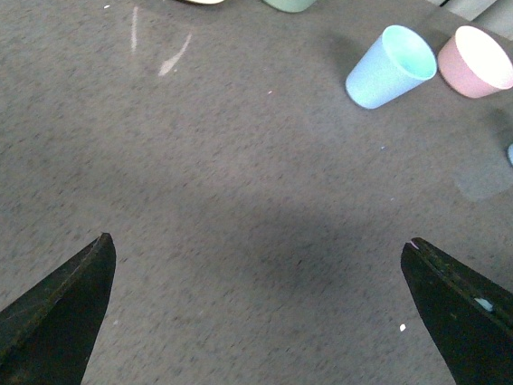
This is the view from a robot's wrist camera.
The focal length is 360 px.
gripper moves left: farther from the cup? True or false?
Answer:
True
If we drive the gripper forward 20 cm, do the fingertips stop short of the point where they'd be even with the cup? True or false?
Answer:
True
